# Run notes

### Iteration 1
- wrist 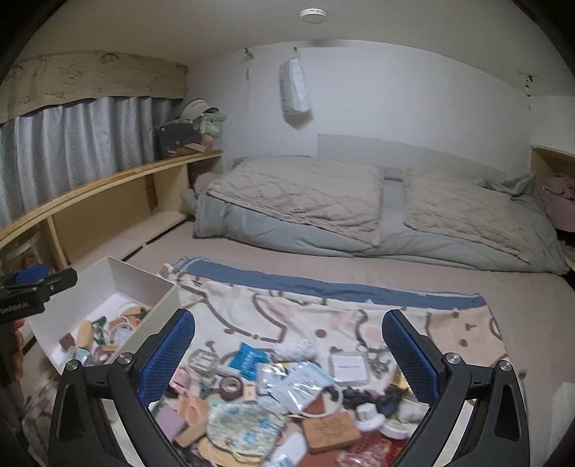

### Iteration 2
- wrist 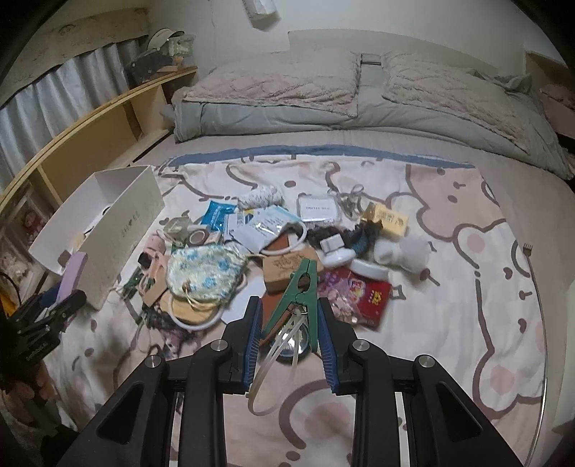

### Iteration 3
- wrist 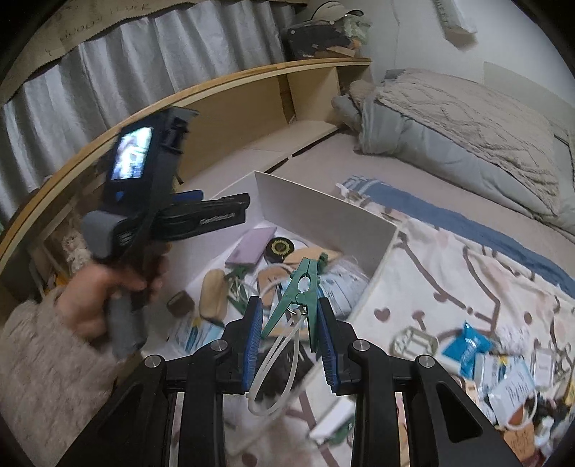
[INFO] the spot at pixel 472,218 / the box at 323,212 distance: 39.2 centimetres.
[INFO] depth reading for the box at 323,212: 33.3 centimetres.
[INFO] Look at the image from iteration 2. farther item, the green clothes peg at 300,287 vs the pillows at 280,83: The pillows.
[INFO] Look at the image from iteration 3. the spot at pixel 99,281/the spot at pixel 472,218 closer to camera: The spot at pixel 99,281.
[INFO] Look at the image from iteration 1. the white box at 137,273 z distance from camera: 43.3 centimetres.
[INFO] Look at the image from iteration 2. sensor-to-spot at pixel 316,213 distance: 37.1 centimetres.
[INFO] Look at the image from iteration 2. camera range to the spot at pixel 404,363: 6.7 centimetres.
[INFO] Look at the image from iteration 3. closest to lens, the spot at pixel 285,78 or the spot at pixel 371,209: The spot at pixel 371,209.
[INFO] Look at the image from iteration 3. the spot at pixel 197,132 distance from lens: 62.9 centimetres.
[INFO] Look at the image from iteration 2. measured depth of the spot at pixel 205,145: 71.4 centimetres.
